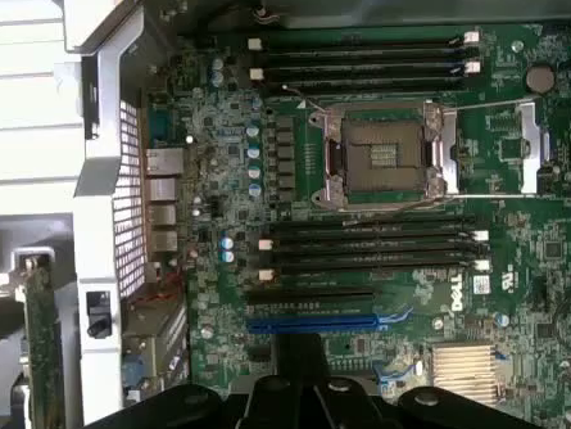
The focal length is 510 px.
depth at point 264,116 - 352 mm
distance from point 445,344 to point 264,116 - 207 mm
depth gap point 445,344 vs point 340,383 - 255 mm
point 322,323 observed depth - 358 mm
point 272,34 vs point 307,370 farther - point 272,34
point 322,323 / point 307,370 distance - 237 mm
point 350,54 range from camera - 352 mm
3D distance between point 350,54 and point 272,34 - 56 mm
